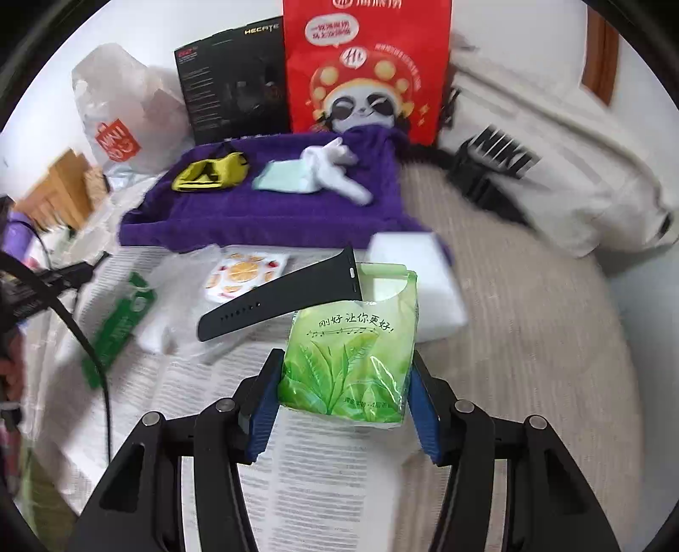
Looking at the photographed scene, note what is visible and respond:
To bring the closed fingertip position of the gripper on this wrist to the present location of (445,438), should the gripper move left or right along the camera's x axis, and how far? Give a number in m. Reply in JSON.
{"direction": "right", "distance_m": 0.029}

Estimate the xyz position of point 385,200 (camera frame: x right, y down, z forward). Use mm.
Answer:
(39, -86, 244)

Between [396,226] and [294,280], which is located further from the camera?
[396,226]

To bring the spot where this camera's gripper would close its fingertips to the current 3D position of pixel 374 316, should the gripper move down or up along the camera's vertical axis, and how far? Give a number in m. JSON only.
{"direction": "up", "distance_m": 0.025}

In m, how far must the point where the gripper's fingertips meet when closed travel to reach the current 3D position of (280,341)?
0.072

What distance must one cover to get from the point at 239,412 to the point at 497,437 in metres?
0.083

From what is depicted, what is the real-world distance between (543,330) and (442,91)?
0.328 meters

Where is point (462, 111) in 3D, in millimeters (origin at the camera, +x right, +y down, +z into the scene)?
(159, -241, 268)

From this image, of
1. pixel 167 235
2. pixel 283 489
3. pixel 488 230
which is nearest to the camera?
pixel 283 489

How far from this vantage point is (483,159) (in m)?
0.272

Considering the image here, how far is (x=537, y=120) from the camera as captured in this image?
0.630ft

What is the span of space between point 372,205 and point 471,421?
240 mm

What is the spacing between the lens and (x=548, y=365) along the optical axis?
0.163 m

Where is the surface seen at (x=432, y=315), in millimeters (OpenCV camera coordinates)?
(57, 18, 162)

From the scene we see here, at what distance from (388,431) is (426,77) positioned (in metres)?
0.402

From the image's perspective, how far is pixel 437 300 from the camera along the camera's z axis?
167mm

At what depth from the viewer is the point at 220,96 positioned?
31.4cm

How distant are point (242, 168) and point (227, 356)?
10.16 inches

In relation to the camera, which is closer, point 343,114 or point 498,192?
point 498,192

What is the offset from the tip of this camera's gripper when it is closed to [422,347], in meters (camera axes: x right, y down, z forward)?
(0.055, 0.006, 0.051)

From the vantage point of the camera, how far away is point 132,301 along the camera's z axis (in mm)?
190

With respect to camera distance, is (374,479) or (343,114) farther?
(343,114)

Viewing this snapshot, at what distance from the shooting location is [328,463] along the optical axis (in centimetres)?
13.2

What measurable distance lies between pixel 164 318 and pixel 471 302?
0.262m

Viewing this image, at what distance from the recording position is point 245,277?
0.209m

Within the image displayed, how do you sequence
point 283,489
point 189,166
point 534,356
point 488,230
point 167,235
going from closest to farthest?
point 283,489, point 534,356, point 167,235, point 488,230, point 189,166

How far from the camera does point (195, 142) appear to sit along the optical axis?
1.266 feet
